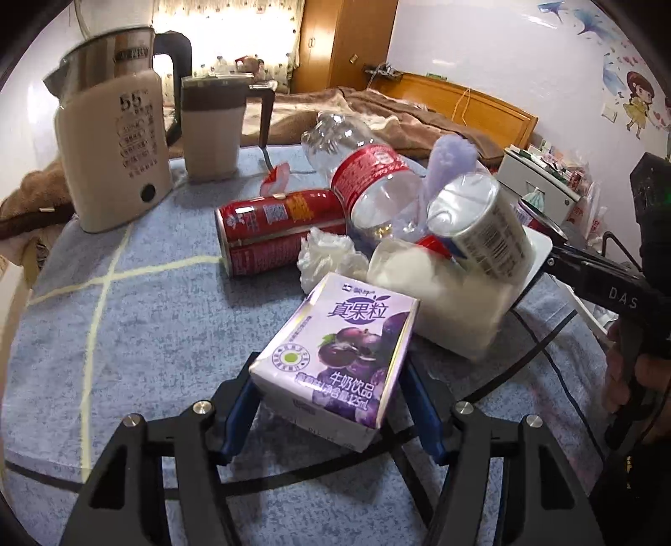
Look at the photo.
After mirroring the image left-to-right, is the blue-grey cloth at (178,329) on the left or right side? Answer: Right.
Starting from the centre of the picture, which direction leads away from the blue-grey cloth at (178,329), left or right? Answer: Right.
